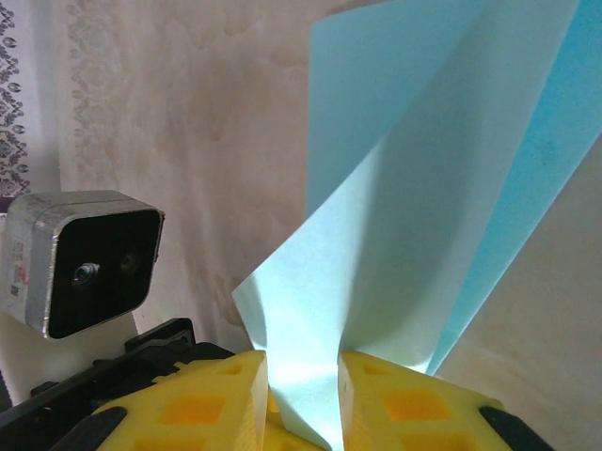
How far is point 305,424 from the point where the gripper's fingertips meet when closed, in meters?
0.028

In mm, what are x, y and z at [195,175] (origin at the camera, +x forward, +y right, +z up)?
(190, -55, 28)

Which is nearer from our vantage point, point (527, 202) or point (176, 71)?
point (527, 202)

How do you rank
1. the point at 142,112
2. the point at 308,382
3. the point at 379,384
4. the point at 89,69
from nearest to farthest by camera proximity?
1. the point at 379,384
2. the point at 308,382
3. the point at 142,112
4. the point at 89,69

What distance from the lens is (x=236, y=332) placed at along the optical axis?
0.174 meters

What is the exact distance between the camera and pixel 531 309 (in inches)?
2.96

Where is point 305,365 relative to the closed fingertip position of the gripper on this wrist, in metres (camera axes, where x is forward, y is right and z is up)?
(0.008, 0.000, -0.002)

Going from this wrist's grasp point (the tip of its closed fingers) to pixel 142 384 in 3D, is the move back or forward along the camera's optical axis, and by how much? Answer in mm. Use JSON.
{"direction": "forward", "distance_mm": 36}

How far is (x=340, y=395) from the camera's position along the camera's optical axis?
90 mm

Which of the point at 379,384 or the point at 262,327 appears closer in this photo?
the point at 379,384

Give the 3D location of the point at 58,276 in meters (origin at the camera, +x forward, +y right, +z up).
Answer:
(0.113, -0.075, -0.015)

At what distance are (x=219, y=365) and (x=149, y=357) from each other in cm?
7.6

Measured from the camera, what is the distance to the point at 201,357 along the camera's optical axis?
14.6cm

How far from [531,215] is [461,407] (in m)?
0.039

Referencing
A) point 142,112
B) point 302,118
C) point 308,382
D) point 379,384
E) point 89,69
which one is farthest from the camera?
point 89,69

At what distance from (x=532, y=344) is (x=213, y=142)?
0.146 metres

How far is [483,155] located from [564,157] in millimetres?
14

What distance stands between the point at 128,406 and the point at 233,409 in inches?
0.73

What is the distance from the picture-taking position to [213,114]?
0.170 meters

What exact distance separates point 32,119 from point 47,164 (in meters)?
0.069

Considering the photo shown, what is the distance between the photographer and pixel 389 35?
93mm

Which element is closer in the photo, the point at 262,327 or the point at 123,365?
the point at 262,327

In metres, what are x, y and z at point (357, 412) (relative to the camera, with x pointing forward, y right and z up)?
(0.066, 0.010, -0.033)

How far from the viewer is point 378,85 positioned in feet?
0.318

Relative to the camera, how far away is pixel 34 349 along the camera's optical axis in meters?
0.131

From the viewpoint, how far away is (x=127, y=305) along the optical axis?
14.5 centimetres

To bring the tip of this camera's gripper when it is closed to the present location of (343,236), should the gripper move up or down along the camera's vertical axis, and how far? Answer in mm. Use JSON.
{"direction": "up", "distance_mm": 34}
